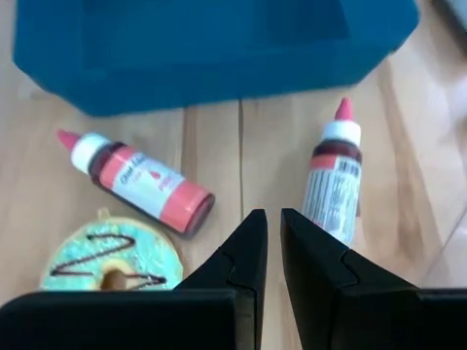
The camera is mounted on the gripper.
how much further forward from the gripper tips to the bottle located at (132, 176)
(in cm) Answer in JSON.
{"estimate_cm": 8.6}
Left or right: where is the bottle located at (132, 176) relative to the jaws? Answer in JSON.
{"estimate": "left"}
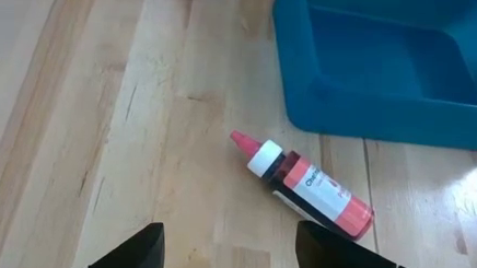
how much further forward from the gripper tips to the small red bottle
(in cm) Answer in JSON.
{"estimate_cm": 13.7}
Left or right: where is the small red bottle relative to the jaws? Answer in JSON.
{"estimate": "right"}
